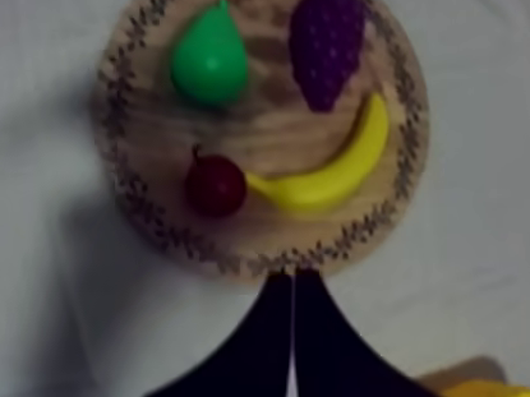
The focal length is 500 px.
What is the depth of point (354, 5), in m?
0.411
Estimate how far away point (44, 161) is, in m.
0.362
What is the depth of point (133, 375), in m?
0.379
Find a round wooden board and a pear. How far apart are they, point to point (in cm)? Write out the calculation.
Round wooden board: pixel (282, 139), depth: about 43.4 cm
Pear: pixel (207, 58), depth: about 36.7 cm
Difference across the image: about 8.0 cm
Depth difference = 43.4 - 36.7 = 6.7 cm
Distance = sqrt(difference across the image^2 + depth difference^2) = sqrt(8.0^2 + 6.7^2) = 10.4 cm
